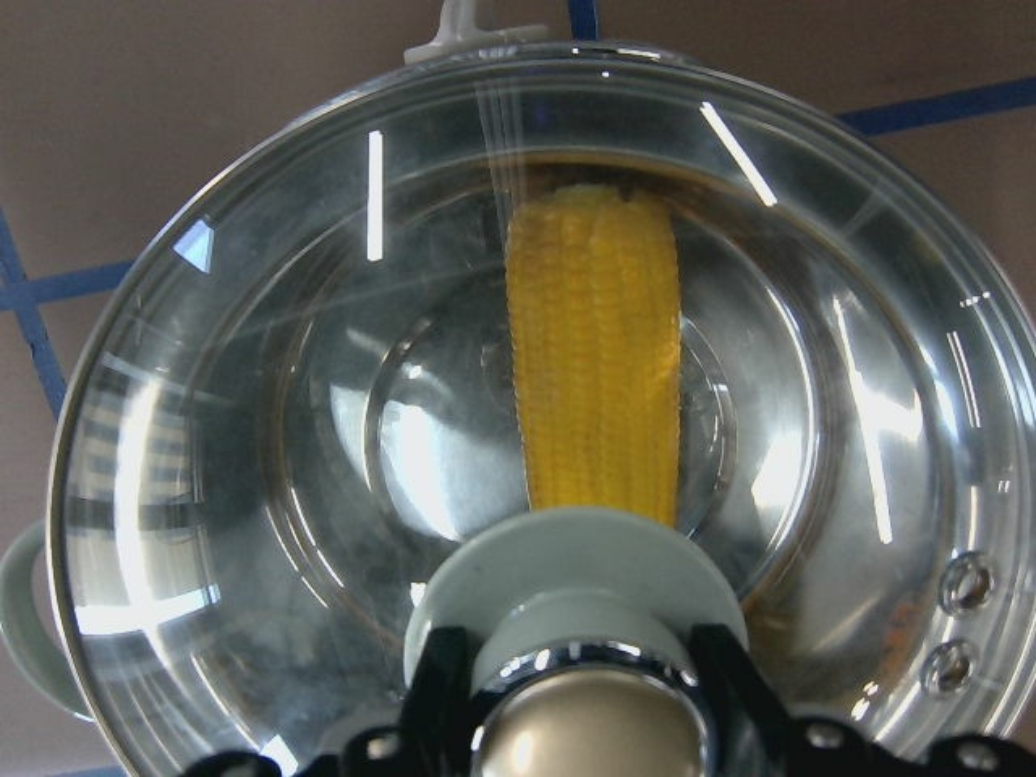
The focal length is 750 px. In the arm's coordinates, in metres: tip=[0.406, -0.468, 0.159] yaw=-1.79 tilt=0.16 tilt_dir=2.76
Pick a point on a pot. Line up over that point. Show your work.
Pot: pixel (288, 436)
Going straight down, the gripper lands at: (560, 432)
Gap right in the image: about -0.086 m
Gap up in the image: about 0.025 m
Image right, in the arm's axes = (cos(yaw), sin(yaw)) = (cos(-1.79), sin(-1.79)) = (-0.217, -0.976)
Image up, in the arm's axes = (-sin(yaw), cos(yaw)) = (0.976, -0.217)
Move = gap right * image right + gap up * image up = -0.086 * (-0.217, -0.976) + 0.025 * (0.976, -0.217) = (0.043, 0.079) m
New position = tip + move = (0.406, -0.468) + (0.043, 0.079) = (0.449, -0.389) m
Distance to move = sqrt(0.043^2 + 0.079^2) = 0.090 m
Lined up already (within 0.02 m)? 0.090 >= 0.02, so no
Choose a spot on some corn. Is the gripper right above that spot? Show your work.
Corn: pixel (591, 254)
Going straight down, the gripper lands at: (560, 432)
Gap right in the image: about 0.005 m
Gap up in the image: about 0.081 m
Image right, in the arm's axes = (cos(yaw), sin(yaw)) = (cos(-1.79), sin(-1.79)) = (-0.217, -0.976)
Image up, in the arm's axes = (-sin(yaw), cos(yaw)) = (0.976, -0.217)
Move = gap right * image right + gap up * image up = 0.005 * (-0.217, -0.976) + 0.081 * (0.976, -0.217) = (0.078, -0.022) m
New position = tip + move = (0.406, -0.468) + (0.078, -0.022) = (0.484, -0.490) m
Distance to move = sqrt(0.078^2 + (-0.022)^2) = 0.081 m
Lined up (within 0.02 m)? 0.081 >= 0.02, so no
